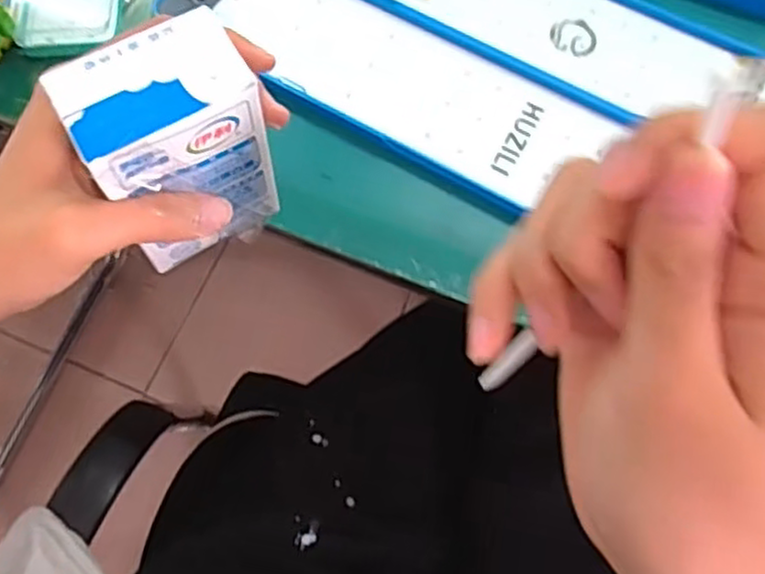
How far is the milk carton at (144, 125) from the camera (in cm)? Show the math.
Endpoints: (122, 36), (224, 238)
Real size ≈ 9.1 cm
Size in pixels = sqrt((224 - 122)^2 + (238 - 36)^2) = 226 px
Focal length ≈ 720 px
Depth = focal length * real size / size in pixels = 720 * 9.1 / 226 = 29.0 cm
